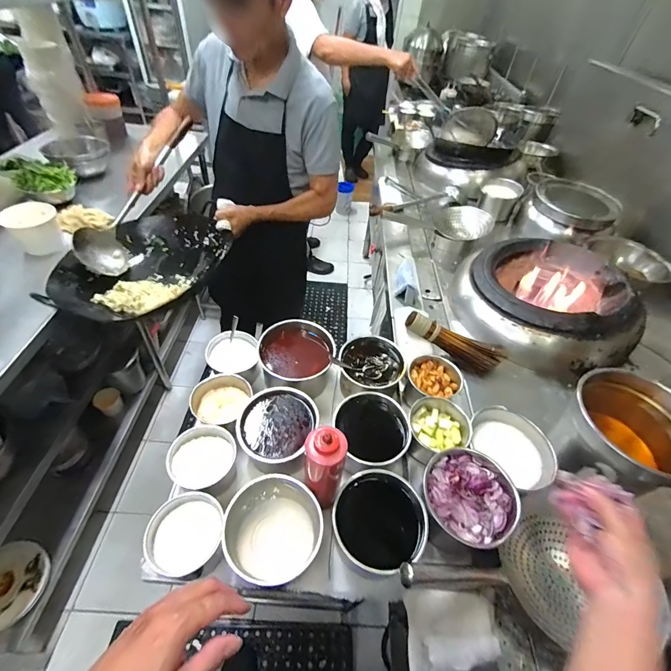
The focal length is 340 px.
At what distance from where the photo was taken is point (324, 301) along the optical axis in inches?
91.48

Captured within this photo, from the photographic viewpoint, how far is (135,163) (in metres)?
0.925

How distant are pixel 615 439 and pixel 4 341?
140.9cm

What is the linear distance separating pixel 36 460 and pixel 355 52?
1.867 metres

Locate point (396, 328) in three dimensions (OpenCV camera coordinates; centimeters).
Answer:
(17.1, -2.0, 95.4)

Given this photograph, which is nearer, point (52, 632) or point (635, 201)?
point (52, 632)

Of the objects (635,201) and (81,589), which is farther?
(635,201)

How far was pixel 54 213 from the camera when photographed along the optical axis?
1085 millimetres

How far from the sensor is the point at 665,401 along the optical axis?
0.668 metres

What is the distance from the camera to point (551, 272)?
1.198 metres

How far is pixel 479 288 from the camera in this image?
1.075 meters

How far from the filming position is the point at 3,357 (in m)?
0.778

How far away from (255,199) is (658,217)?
178.2 cm

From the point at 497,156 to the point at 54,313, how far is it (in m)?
1.904

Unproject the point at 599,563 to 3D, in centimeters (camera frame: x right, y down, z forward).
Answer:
(29.0, 25.0, 37.3)

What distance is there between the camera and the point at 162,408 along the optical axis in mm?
1743

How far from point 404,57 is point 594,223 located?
3.319 feet

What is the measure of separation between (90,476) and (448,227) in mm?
1682

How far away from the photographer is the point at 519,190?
149.7cm

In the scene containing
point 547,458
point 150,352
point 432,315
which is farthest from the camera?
point 150,352

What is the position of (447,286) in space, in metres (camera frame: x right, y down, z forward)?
(0.407, -0.179, 1.234)

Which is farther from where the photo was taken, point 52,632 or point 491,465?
point 52,632

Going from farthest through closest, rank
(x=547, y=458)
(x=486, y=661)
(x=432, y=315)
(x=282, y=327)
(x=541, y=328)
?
(x=432, y=315) → (x=541, y=328) → (x=282, y=327) → (x=547, y=458) → (x=486, y=661)
